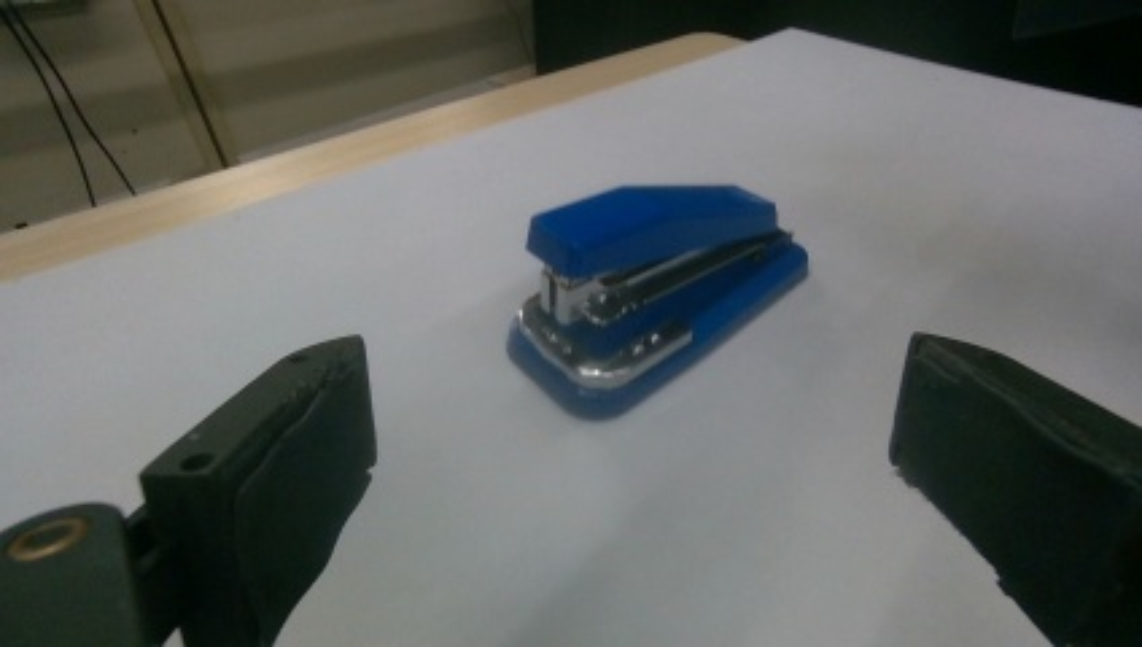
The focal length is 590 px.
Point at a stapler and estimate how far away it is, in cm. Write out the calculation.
Pixel: (672, 260)
Endpoints: (515, 363), (743, 191)
Size in the image = √((743 - 515)² + (363 - 191)²) = 286 px
Actual size ≈ 11.4 cm
Distance from the camera = focal length · actual size / size in the image = 590 · 11.4 / 286 = 23.5 cm
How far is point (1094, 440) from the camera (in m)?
0.062
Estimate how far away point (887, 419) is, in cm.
20.0
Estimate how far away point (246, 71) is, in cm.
123.6
